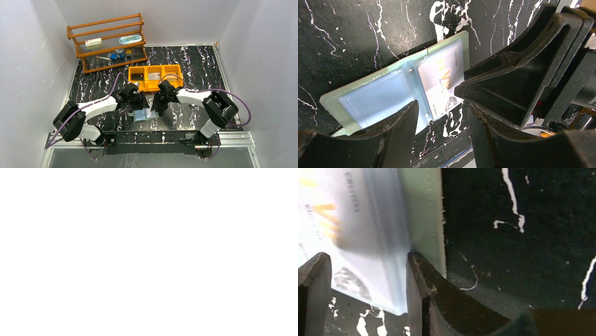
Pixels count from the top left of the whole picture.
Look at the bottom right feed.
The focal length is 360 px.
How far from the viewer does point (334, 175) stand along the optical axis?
4.90 inches

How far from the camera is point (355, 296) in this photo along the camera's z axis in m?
0.18

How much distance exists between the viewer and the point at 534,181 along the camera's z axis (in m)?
0.11

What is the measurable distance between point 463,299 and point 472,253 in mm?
46

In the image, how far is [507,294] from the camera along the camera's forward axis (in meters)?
0.15

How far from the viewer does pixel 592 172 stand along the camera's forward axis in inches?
3.90

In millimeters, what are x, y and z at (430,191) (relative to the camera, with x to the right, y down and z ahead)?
(-6, -20, 122)

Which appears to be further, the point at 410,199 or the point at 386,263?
the point at 386,263

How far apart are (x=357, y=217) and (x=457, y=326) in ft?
0.25

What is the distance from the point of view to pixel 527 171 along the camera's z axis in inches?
4.20

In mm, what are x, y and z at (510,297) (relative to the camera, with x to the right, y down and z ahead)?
(24, 17, 147)

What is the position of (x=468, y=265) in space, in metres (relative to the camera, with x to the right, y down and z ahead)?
(0.008, 0.005, 0.145)

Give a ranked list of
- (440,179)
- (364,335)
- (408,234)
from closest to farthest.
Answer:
(440,179) < (408,234) < (364,335)

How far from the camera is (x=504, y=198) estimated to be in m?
0.12

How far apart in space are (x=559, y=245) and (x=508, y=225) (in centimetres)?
1.6

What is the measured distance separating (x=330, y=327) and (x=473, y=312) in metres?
0.21

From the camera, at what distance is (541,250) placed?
4.89 inches

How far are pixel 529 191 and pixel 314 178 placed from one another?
77 mm

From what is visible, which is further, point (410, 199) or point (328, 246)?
point (328, 246)

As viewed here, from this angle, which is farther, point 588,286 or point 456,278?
point 456,278

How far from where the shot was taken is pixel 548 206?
0.11 metres

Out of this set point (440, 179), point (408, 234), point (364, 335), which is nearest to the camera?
point (440, 179)

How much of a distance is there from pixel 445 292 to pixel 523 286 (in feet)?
0.16
